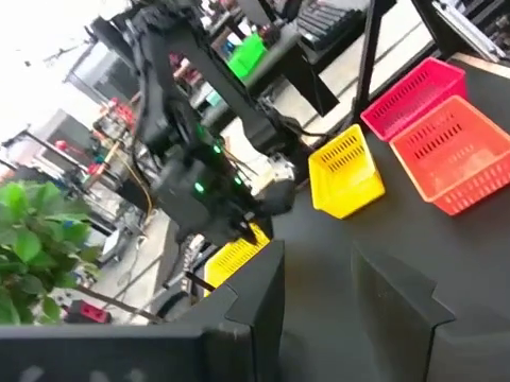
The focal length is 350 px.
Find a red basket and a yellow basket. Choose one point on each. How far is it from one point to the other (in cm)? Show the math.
Red basket: pixel (435, 81), depth ≈ 58.7 cm
Yellow basket: pixel (344, 200), depth ≈ 54.3 cm
Gap across the image ≈ 26.0 cm
Depth gap = 58.7 − 54.3 = 4.4 cm
Straight-line distance = √(gap across the image² + depth gap²) = √(26.0² + 4.4²) = 26.4 cm
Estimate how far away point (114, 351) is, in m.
0.034
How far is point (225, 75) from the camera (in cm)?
60.8
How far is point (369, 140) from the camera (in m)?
0.648
